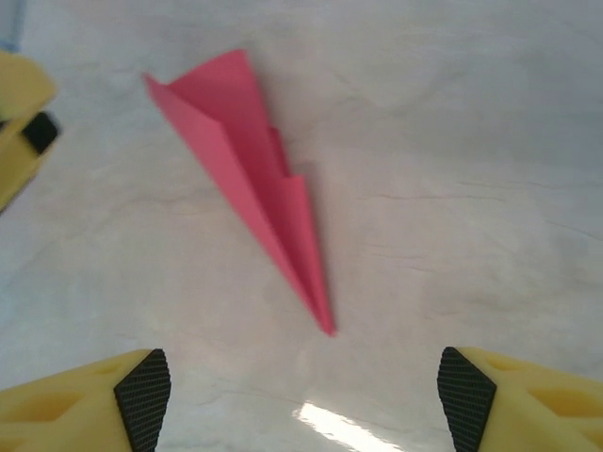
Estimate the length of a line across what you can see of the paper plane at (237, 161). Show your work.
Actual size ≈ 17.1 cm
Edges: (195, 68), (301, 299)
Apparent size = sqrt((301 - 195)^2 + (299 - 68)^2) = 254 px
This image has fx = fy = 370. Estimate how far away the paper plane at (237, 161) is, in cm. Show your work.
Depth = focal length * actual size / apparent size = 370 * 17.1 / 254 = 24.9 cm
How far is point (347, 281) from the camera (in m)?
0.21
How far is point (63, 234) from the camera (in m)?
0.39
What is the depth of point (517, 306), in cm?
16.2
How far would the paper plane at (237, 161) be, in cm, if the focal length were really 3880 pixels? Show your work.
Depth = focal length * actual size / apparent size = 3880 * 17.1 / 254 = 261.2 cm
